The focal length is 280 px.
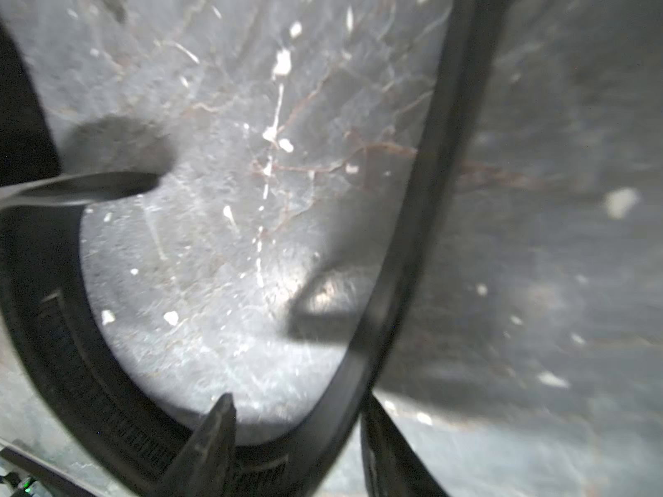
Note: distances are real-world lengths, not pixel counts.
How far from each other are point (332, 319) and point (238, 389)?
6.7 cm

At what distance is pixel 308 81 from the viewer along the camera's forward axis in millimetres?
76

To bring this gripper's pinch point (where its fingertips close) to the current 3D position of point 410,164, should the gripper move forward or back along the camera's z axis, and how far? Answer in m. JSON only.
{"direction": "back", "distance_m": 0.018}

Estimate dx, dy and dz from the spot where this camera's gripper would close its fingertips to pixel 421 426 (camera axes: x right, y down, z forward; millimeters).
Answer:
(41, 9, 10)

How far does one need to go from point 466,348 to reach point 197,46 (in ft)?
0.39

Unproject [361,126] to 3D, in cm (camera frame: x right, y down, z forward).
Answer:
(0.8, -3.1, 7.7)

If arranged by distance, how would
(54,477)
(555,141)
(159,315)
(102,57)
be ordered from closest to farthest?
(555,141), (102,57), (159,315), (54,477)

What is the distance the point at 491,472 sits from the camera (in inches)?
4.05

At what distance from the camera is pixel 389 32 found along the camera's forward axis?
0.223ft

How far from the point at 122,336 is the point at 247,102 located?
0.466ft

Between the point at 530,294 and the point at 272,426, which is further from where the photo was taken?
the point at 272,426

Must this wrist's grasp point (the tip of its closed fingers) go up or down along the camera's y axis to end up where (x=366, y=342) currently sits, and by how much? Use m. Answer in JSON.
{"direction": "up", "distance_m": 0.021}

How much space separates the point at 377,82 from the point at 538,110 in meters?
0.04

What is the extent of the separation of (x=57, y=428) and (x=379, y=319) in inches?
12.82

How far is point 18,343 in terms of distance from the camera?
0.11 meters

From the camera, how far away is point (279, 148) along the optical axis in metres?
0.09

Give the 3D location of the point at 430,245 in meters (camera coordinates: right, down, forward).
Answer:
(0.027, -0.001, 0.082)

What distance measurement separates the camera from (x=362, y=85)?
73mm

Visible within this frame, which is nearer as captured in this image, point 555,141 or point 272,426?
point 555,141

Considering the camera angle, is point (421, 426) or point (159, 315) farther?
point (159, 315)

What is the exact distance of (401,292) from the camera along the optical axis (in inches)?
3.52

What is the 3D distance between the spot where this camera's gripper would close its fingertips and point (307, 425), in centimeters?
3.4

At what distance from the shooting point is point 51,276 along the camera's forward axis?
122 millimetres

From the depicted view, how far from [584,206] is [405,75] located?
50 mm

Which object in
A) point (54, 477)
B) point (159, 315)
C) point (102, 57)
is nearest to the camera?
point (102, 57)

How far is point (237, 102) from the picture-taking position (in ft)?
0.27

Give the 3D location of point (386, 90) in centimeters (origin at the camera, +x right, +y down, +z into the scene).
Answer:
(1.3, -3.7, 7.2)
